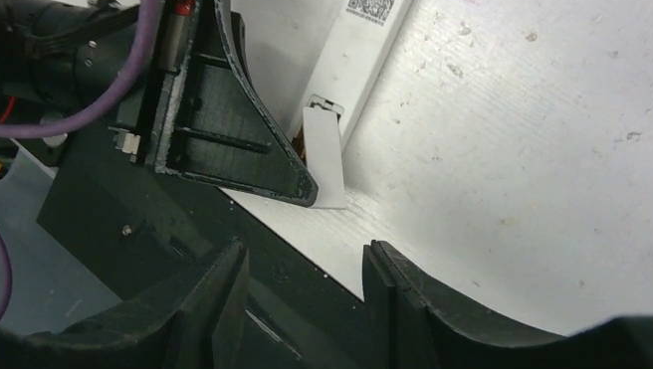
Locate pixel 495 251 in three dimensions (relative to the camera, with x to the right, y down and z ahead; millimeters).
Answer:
(103, 41, 267)

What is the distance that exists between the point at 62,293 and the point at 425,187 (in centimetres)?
33.0

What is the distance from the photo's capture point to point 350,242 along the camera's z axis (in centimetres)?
29.4

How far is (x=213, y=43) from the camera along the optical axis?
22.0 cm

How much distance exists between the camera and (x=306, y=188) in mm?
230

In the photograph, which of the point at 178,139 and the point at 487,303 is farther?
the point at 487,303

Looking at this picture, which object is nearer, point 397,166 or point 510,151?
point 510,151

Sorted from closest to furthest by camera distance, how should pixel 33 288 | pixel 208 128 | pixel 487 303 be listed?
pixel 208 128
pixel 487 303
pixel 33 288

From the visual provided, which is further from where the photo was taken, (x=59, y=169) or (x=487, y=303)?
(x=59, y=169)

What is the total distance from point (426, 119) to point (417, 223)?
2.59 inches

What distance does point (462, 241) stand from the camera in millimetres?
273

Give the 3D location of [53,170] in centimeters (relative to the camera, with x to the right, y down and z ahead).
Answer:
(-23.8, -1.2, 36.6)

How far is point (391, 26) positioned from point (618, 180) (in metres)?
0.155

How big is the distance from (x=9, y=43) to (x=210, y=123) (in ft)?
0.324

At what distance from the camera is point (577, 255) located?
25.4 centimetres

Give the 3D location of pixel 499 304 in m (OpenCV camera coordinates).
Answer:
(0.107, 0.075, 0.269)

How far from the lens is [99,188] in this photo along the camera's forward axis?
1.155 ft

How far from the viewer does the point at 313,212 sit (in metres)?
0.300

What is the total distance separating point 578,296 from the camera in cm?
25.6

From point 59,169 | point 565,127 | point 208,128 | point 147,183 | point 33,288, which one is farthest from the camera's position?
point 33,288

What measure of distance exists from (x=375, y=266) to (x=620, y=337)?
0.093m

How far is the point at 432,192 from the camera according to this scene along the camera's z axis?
275 millimetres

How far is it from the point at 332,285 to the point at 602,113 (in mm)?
194
